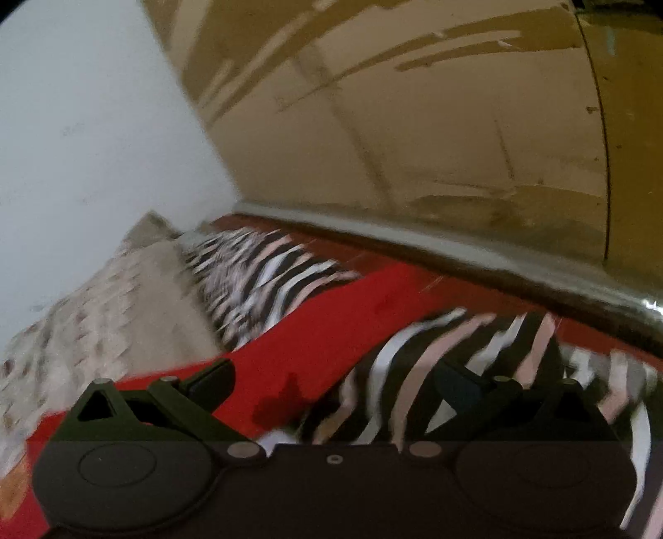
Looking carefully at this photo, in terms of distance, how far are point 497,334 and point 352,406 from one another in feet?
0.365

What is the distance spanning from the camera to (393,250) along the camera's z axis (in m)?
0.448

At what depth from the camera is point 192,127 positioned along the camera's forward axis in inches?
43.32

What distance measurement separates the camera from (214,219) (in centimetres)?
127.2

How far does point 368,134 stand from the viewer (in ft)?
1.452

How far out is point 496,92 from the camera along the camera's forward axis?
0.241 m

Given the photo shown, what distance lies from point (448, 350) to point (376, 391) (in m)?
0.054

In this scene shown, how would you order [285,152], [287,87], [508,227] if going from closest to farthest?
[508,227] < [287,87] < [285,152]

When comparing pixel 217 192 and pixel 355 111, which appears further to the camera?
pixel 217 192

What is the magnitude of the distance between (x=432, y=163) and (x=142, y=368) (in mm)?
446

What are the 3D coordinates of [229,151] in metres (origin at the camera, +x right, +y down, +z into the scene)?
(-0.395, -0.503, 1.038)

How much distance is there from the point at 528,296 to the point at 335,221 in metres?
0.437

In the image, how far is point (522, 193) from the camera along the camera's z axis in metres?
0.298

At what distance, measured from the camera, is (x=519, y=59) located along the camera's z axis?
0.194 metres

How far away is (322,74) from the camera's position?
41.6cm

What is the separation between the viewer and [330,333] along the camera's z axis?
0.248 m

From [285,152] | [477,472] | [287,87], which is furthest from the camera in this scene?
[285,152]

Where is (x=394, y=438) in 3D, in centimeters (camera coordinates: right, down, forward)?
(3.5, 8.9, 16.3)

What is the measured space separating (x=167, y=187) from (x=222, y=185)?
0.808 feet

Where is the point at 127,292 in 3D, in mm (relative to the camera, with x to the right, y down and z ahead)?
(-344, 10, 433)

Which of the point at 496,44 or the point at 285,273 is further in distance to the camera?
the point at 285,273

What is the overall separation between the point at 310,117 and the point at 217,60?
417mm

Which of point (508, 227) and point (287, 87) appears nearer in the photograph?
point (508, 227)
